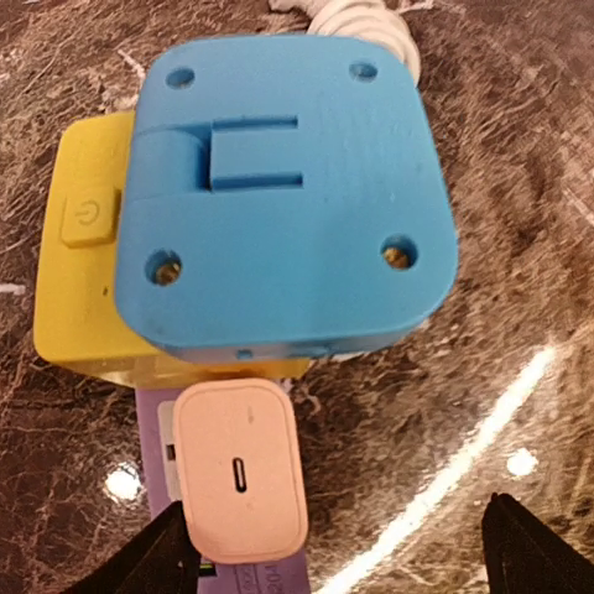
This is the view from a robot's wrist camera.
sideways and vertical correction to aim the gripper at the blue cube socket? Move the gripper 0.9 cm left and 7.1 cm up.
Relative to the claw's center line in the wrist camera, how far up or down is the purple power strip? Target offset 4.0 cm down.
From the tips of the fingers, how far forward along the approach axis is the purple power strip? 0.7 cm in the pointing direction.
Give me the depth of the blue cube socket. Approximately 6.3 cm.
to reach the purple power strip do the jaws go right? No
